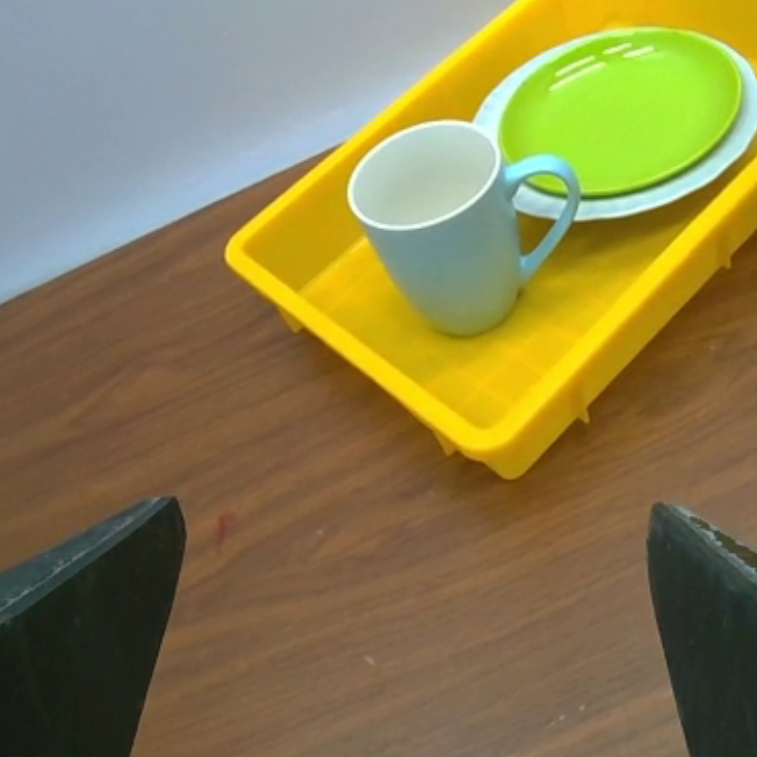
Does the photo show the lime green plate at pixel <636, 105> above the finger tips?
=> Yes.
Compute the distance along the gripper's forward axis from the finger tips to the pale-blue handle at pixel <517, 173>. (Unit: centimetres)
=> 27.4cm.
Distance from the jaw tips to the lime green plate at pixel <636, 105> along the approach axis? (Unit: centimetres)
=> 38.5cm or so.
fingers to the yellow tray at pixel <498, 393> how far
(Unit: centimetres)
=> 30.7cm away.
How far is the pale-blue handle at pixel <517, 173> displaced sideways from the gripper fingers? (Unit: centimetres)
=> Probably 4.2cm to the right.
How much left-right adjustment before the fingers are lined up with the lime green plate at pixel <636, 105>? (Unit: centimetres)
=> It comes to 12.4cm to the right.
